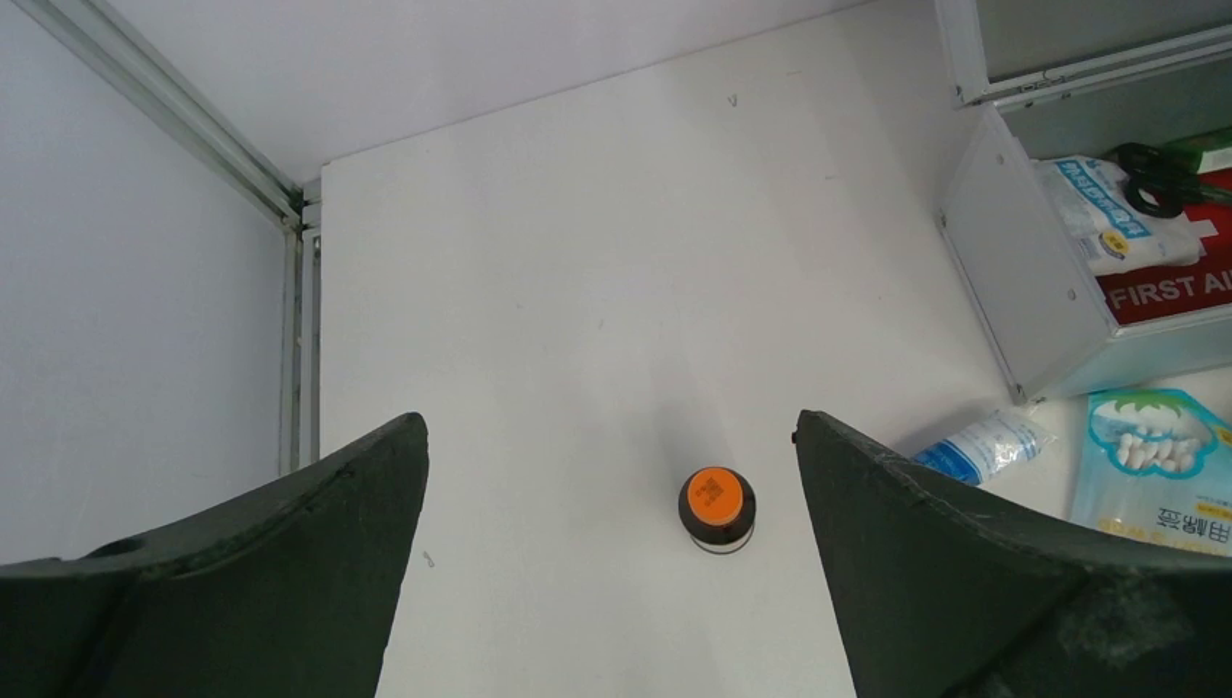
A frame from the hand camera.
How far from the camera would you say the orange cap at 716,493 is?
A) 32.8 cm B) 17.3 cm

A

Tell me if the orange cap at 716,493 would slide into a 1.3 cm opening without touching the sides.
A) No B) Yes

A

